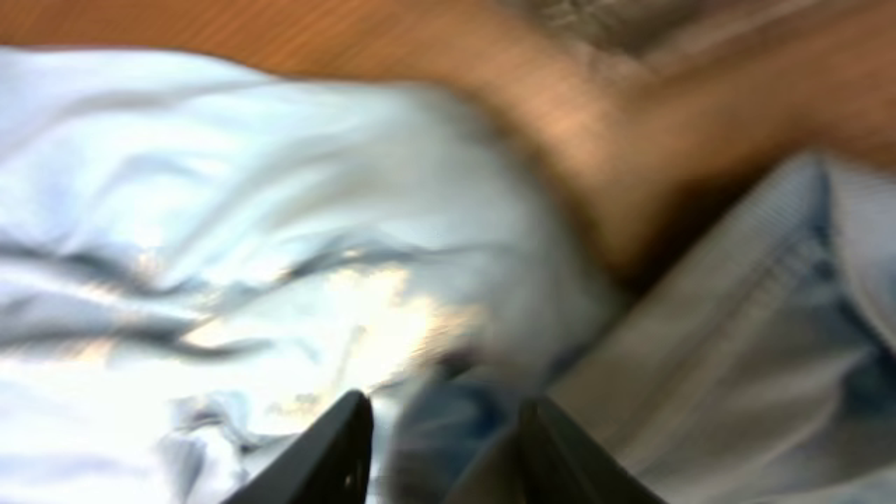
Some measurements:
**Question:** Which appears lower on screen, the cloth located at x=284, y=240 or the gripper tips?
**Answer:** the gripper tips

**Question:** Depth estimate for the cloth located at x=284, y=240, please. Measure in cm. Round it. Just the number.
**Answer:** 18

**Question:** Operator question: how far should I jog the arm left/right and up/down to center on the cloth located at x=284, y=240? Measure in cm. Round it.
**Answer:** 6 left, 0 up

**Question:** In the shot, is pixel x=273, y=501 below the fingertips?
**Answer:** yes

